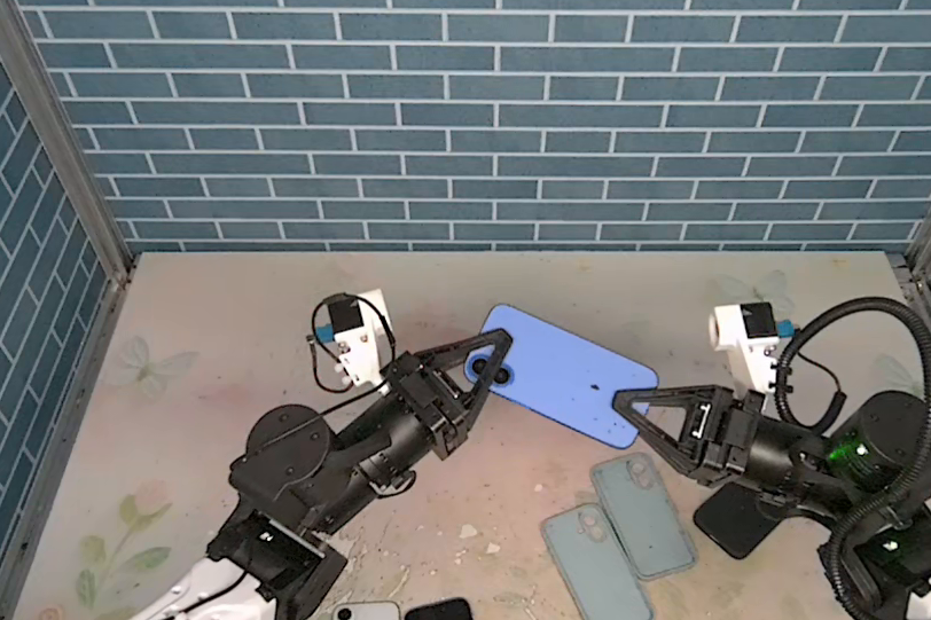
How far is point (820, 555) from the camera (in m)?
0.609
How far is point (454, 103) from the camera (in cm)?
106.9
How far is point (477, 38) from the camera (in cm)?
99.9
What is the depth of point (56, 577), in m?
0.937
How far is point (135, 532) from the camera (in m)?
0.961
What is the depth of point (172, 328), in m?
1.165
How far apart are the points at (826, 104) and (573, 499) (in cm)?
59.1
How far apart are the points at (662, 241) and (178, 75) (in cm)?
70.0
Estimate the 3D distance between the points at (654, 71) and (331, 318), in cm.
57.6
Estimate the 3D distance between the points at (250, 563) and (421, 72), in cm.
66.1
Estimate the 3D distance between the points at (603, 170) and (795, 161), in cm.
25.8
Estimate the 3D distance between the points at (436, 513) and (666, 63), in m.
0.609
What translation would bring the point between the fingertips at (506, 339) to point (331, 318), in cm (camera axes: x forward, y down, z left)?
-0.8, -1.7, 13.9
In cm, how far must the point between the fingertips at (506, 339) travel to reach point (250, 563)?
25.5
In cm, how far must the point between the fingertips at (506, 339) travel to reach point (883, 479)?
29.1
